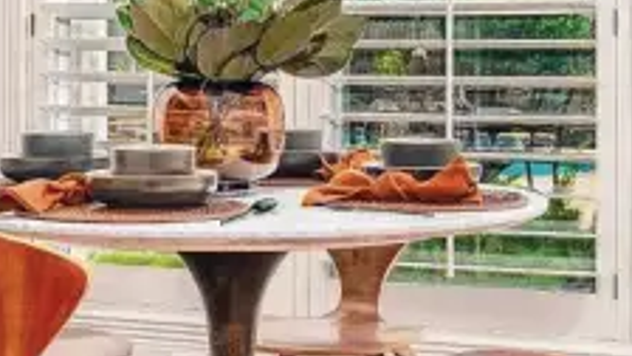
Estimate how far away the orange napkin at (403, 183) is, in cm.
233.6
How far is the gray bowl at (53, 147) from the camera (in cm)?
263.3
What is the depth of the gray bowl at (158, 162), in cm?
229.9
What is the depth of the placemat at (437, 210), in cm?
228.3
